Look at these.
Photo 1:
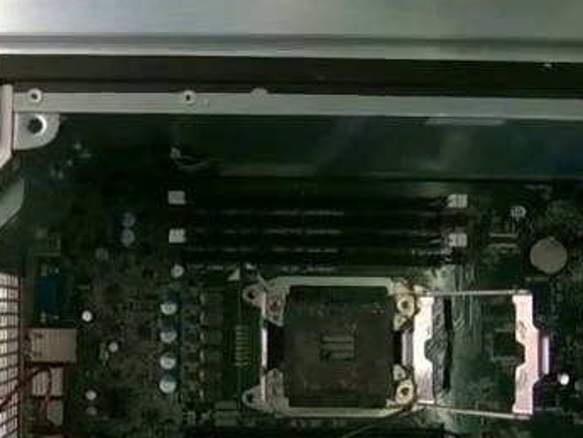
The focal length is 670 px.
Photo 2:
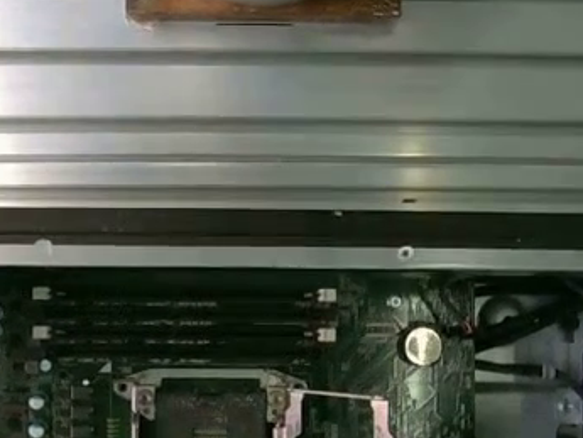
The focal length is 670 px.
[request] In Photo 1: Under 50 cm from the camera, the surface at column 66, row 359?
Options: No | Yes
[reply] Yes
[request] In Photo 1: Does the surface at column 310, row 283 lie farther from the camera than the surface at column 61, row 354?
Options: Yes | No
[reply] Yes
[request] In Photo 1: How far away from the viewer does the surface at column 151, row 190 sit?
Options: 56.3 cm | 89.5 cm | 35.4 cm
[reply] 35.4 cm
